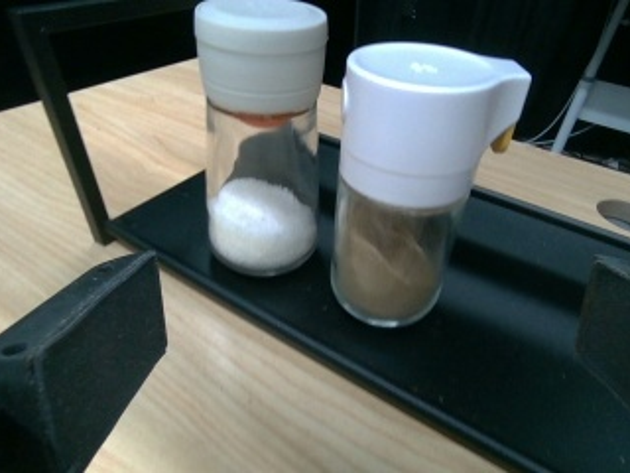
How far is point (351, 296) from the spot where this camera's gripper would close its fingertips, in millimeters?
106

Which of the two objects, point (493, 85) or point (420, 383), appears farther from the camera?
point (420, 383)

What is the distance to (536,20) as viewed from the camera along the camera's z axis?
1633 mm

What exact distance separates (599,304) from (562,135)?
1.798m

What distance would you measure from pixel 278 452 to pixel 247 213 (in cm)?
11.3

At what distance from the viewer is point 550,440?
0.592 feet

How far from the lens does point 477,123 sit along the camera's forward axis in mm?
153

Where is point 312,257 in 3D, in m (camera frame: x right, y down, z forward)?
(-0.002, 0.013, 0.264)

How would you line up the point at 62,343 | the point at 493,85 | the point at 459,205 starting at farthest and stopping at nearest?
1. the point at 459,205
2. the point at 493,85
3. the point at 62,343

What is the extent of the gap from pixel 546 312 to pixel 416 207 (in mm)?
126

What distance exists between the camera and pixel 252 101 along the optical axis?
7.19 inches

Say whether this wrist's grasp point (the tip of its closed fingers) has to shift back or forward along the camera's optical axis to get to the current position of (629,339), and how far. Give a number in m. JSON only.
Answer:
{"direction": "back", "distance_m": 0.036}

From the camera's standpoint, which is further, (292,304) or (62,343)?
(292,304)

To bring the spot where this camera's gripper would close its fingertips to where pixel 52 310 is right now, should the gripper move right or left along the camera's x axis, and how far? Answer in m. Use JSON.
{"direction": "left", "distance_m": 0.054}

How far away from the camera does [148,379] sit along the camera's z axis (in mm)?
206

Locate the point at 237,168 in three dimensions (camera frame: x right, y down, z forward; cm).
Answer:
(-3.7, -3.3, 20.7)

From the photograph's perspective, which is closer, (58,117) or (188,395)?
(188,395)

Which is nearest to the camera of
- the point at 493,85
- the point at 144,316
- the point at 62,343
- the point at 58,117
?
the point at 62,343

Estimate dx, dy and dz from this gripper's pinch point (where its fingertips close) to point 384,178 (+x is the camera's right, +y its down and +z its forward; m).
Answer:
(0.014, -0.029, 0.053)

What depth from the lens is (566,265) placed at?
269 millimetres

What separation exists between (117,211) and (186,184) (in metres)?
0.052

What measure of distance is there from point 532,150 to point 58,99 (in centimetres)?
41.1

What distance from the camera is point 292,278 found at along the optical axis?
250 mm

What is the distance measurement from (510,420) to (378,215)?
110mm

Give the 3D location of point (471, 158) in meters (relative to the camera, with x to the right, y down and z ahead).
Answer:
(0.061, -0.030, 0.163)

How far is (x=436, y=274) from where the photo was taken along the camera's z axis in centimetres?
20.5

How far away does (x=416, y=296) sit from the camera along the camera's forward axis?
0.207 m
